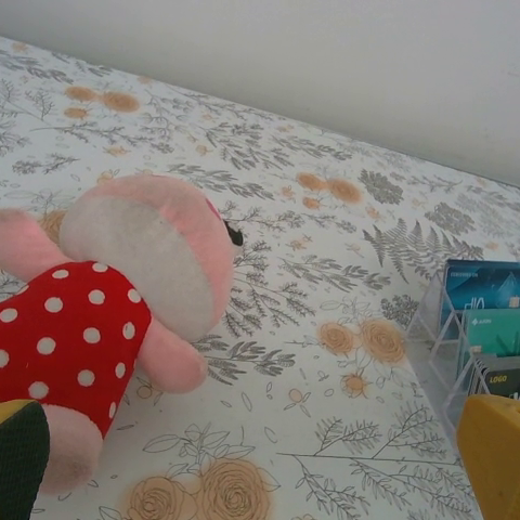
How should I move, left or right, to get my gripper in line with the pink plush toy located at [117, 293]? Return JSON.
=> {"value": "left"}
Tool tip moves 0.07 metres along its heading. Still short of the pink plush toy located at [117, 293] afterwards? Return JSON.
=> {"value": true}
